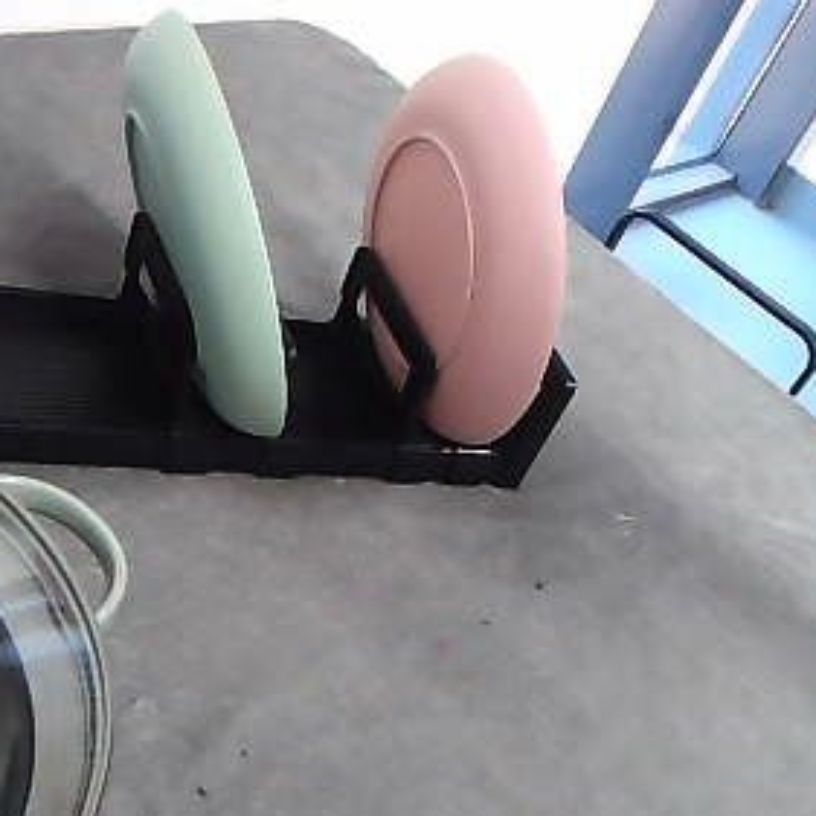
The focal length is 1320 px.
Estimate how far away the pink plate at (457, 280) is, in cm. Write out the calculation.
Actual size ≈ 19.4 cm
Edge pixels: (455, 59), (479, 442)
Size in the image = √((479 − 455)² + (442 − 59)²) = 384 px
Depth = focal length × actual size / size in the image = 1320 × 19.4 / 384 = 66.7 cm
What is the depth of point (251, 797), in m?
0.540
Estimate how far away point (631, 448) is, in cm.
85.9
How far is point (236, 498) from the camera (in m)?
0.669
